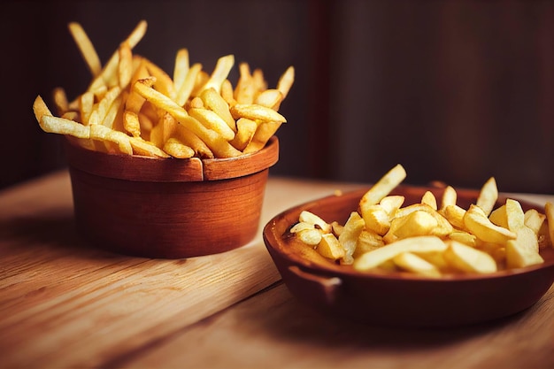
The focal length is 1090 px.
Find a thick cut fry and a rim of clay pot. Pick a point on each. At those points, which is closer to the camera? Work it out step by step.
Thick cut fry: pixel (397, 249), depth ≈ 52.6 cm
Rim of clay pot: pixel (169, 165), depth ≈ 62.0 cm
Comparison: 52.6 < 62.0
Closer to the camera: thick cut fry
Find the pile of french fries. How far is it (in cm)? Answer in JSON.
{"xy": [165, 105], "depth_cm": 60.4}
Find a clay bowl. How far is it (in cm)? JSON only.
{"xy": [168, 201], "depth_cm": 63.5}
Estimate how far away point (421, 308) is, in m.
0.527
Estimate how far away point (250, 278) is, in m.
0.623
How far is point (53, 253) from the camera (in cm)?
66.6
